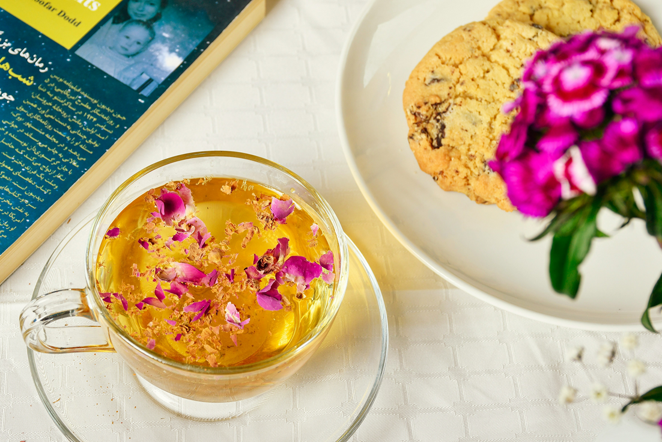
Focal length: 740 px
[request] Determine the length of the chocolate chip cookie at (468, 104). (in inches) Number only.
[reply] 2.9
[request] I'm wondering whether the glass teacup is less wide than 6.7 in.
[reply] Yes.
[request] For a 9 in opening, is the cup rim at (242, 368) narrow enough?
[reply] Yes.
[request] between the chocolate chip cookie at (468, 104) and the cup rim at (242, 368) which is further from camera
[reply] chocolate chip cookie
[request] Depth estimate for the clear glass cup handle, please. (in inches) Number only.
[reply] 11.5
[request] What's the z-distance of the glass teacup from the camera? (in inches) Number only.
[reply] 10.0
